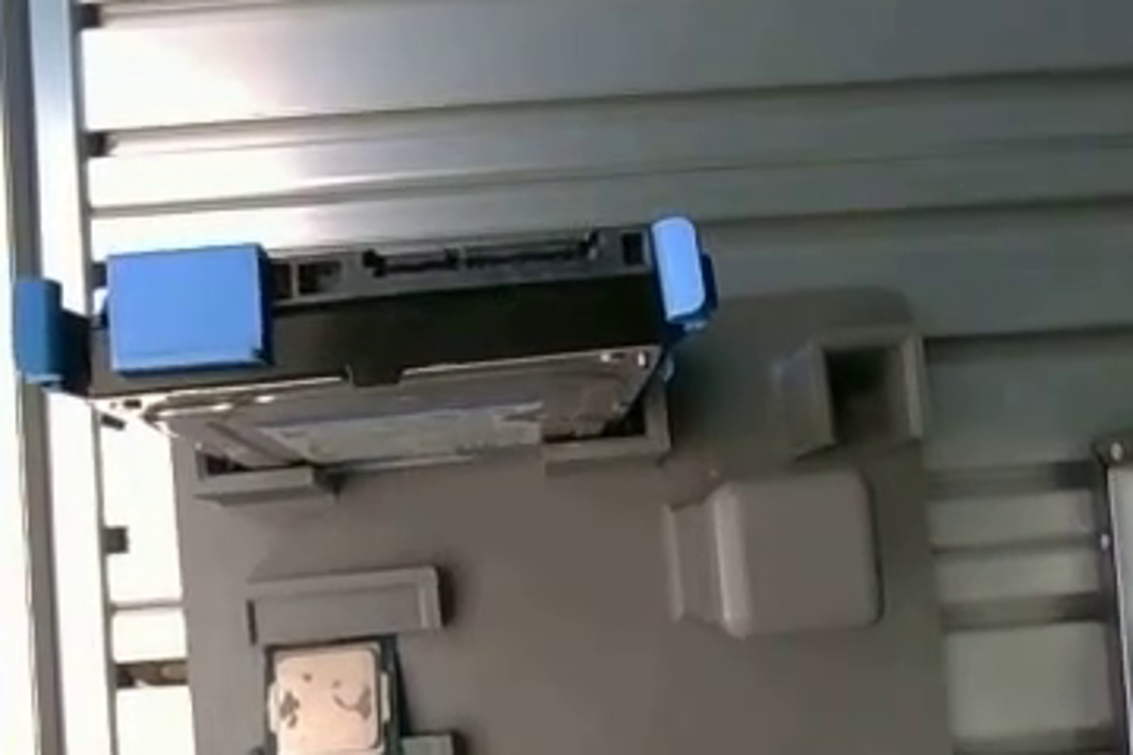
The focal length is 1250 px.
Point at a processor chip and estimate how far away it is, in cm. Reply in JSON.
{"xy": [332, 690], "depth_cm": 35.0}
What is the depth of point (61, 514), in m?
0.368
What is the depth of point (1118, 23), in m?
0.378
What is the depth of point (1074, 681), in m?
0.369
